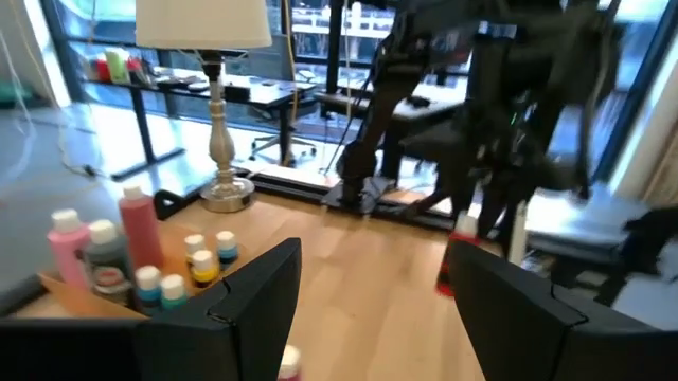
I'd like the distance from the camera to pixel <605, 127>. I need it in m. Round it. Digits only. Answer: 3.1
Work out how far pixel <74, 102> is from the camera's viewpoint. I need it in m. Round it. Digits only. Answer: 4.5
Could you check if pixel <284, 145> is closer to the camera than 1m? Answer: no
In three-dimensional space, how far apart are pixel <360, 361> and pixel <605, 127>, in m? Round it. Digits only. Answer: 3.7
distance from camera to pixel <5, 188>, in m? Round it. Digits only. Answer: 2.5
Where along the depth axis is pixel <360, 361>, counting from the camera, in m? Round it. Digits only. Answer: 0.5
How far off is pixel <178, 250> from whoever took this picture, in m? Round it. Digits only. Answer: 0.7
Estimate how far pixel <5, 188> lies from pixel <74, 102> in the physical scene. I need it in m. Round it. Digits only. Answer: 2.5
